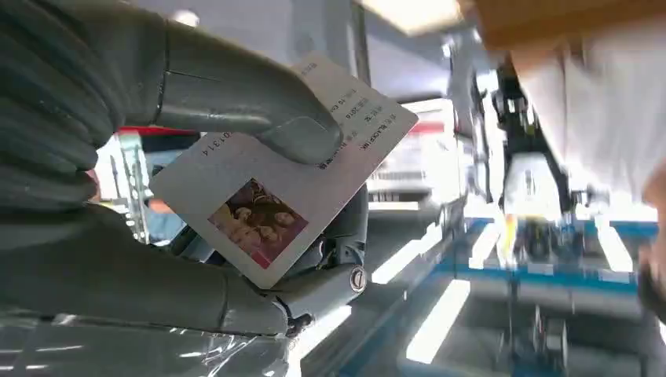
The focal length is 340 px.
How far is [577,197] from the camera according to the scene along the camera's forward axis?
181.1cm

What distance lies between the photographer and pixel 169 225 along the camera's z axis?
210.7 cm

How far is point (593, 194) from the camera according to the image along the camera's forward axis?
1.748 meters
